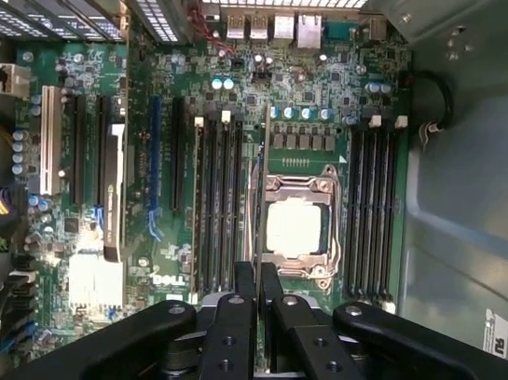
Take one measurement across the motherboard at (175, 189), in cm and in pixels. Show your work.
Actual size ≈ 30.5 cm
Edges: (29, 193), (405, 184)
Size in pixels = sqrt((405 - 29)^2 + (193 - 184)^2) = 376 px
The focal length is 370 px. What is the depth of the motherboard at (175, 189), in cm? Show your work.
Distance = focal length * actual size / size in pixels = 370 * 30.5 / 376 = 30.0 cm
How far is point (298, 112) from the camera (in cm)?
29.5
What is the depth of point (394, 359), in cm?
8.8
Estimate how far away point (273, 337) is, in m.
0.106
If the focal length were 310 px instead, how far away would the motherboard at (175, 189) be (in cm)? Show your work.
Distance = focal length * actual size / size in pixels = 310 * 30.5 / 376 = 25.1 cm
